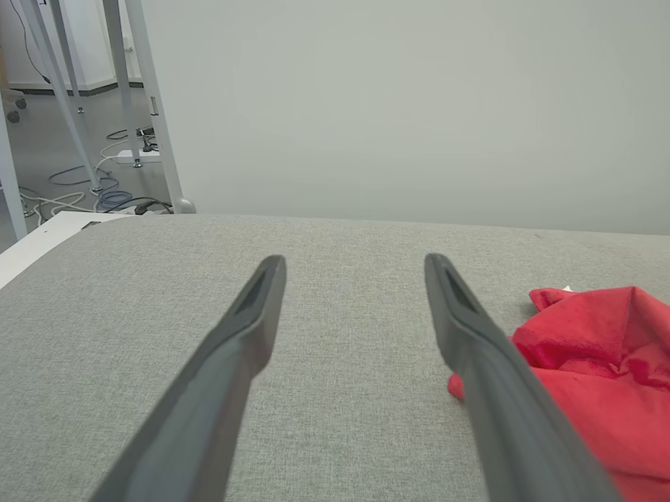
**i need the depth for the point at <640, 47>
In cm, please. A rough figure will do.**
52 centimeters.

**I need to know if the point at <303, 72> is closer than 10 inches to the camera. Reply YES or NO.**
NO.

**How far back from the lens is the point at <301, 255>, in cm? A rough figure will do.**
41 centimeters.

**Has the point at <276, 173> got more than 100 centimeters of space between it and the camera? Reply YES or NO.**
NO.

